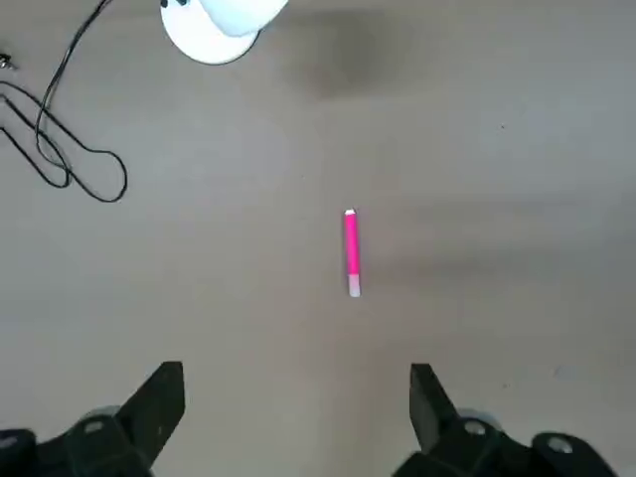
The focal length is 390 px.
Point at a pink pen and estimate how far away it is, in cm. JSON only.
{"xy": [351, 251], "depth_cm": 58.4}
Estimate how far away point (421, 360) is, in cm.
61.9
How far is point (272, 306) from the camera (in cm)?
60.9
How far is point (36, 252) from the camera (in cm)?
60.2
